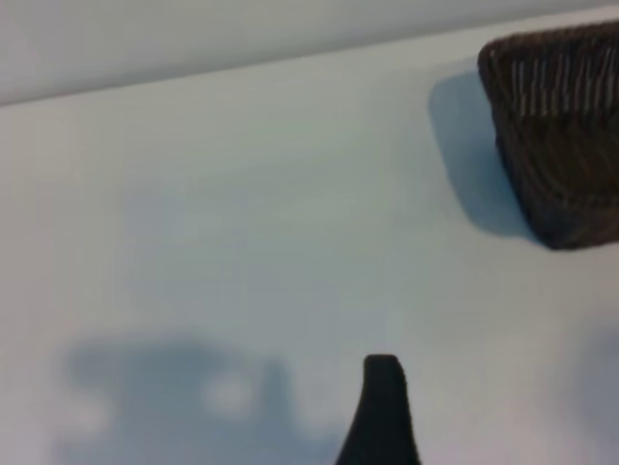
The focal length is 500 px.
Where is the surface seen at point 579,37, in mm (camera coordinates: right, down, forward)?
(243, -168, 464)

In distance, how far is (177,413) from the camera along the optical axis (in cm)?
37.5

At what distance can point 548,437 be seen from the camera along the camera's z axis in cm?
36.1

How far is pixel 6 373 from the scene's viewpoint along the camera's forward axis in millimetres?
392

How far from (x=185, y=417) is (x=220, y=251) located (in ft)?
0.452

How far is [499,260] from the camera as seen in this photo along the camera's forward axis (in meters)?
0.433

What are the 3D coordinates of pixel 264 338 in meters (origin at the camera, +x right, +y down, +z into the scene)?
(-0.041, 0.095, 0.402)

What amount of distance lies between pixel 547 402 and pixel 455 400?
6.8 cm

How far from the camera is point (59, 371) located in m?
0.392

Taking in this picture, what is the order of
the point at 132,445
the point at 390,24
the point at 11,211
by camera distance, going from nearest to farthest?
the point at 132,445 → the point at 11,211 → the point at 390,24

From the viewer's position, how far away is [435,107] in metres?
0.523

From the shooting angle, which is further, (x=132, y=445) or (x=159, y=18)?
(x=159, y=18)

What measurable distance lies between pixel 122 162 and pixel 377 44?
0.331m

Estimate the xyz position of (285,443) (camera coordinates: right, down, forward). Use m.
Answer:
(-0.022, 0.161, 0.363)

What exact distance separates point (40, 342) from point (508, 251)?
396 millimetres

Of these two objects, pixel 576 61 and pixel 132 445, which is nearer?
pixel 132 445

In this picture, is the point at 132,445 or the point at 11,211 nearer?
the point at 132,445

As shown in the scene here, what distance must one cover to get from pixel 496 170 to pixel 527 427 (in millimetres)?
230

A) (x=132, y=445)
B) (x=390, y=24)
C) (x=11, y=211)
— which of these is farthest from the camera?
(x=390, y=24)

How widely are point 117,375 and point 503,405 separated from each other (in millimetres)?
294

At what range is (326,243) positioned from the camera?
44.4cm

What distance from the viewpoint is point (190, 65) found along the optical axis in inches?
22.98

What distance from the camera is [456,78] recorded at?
0.543m
